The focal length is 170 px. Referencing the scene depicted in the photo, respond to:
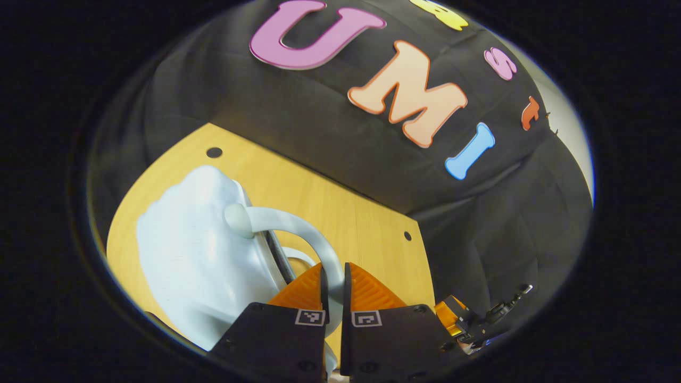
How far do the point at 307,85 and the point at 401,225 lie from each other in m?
0.72

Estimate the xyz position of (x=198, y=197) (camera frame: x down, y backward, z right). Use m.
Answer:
(0.004, -0.114, -0.128)

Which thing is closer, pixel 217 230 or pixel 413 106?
pixel 217 230

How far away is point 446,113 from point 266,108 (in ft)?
1.77

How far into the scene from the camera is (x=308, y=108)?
42.1 cm

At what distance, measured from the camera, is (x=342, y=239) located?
496mm

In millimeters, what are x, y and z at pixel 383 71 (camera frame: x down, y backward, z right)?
(-356, -317, 111)

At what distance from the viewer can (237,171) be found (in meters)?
0.43

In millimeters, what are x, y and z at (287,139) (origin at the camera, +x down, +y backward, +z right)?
(-201, -510, -174)

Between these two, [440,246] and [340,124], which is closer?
[340,124]

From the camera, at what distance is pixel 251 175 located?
45.8cm

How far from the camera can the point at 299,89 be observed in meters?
0.38

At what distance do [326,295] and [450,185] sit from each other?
0.72m

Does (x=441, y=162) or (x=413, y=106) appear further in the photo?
(x=441, y=162)

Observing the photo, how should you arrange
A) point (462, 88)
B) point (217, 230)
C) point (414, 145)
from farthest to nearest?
1. point (414, 145)
2. point (462, 88)
3. point (217, 230)

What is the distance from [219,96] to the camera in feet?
1.19

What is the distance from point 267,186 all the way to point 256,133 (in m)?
0.22

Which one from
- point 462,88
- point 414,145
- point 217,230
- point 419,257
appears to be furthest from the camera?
point 419,257

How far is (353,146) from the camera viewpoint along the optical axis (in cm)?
51.8

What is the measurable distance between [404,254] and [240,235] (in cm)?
63.9

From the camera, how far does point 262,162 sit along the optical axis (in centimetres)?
51.5

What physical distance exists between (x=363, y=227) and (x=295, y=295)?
0.51m

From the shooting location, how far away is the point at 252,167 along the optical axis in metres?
0.48
